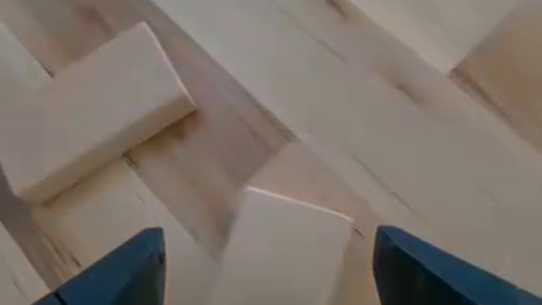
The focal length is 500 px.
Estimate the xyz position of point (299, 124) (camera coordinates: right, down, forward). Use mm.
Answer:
(8, -8, 156)

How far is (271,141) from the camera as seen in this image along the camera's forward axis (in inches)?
6.11

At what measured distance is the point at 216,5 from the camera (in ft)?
0.56

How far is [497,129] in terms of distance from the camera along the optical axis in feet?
0.49

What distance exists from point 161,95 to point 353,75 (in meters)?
0.06

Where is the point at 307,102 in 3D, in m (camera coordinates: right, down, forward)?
(0.011, -0.015, 0.157)

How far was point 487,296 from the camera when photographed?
2.92 inches

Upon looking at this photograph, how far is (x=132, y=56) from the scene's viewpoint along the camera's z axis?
0.15 m

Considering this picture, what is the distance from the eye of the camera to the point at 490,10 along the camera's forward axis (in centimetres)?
15.9

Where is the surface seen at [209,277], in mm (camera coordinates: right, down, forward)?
(-18, 37, 146)

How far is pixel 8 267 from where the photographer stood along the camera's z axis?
15.3 cm

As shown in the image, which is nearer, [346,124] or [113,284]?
[113,284]

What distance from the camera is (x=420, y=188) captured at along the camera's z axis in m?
0.15

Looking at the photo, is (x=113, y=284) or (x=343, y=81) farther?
(x=343, y=81)

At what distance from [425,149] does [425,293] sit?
72mm

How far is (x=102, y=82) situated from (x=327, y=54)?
71 mm

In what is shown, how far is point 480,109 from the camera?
0.15 metres

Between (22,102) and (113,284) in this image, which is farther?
(22,102)

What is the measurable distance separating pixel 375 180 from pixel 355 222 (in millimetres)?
14

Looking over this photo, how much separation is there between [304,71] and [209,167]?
42 millimetres

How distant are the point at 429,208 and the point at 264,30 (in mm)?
76
